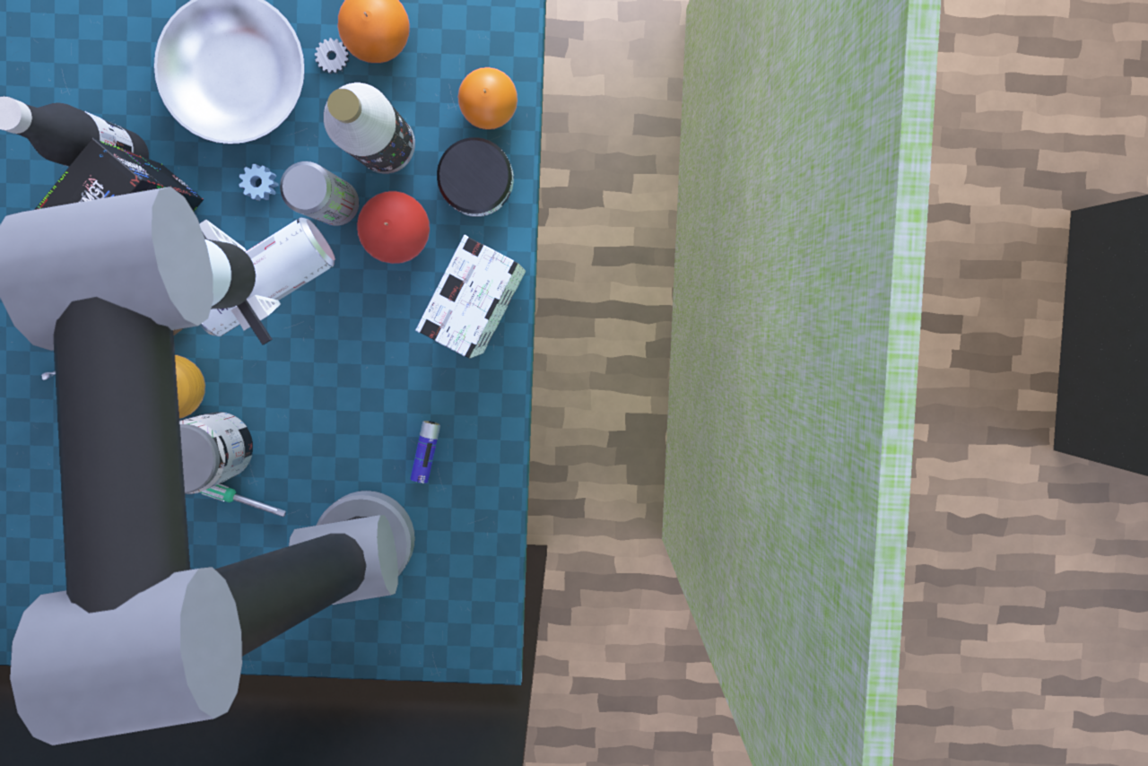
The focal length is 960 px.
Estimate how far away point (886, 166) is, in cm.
63.1
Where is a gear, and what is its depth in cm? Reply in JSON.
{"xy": [326, 52], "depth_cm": 109.3}
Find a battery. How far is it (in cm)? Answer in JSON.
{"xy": [425, 451], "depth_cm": 111.1}
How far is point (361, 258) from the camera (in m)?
1.117
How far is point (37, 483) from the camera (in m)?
1.134
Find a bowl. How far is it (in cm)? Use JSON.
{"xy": [229, 68], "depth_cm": 109.8}
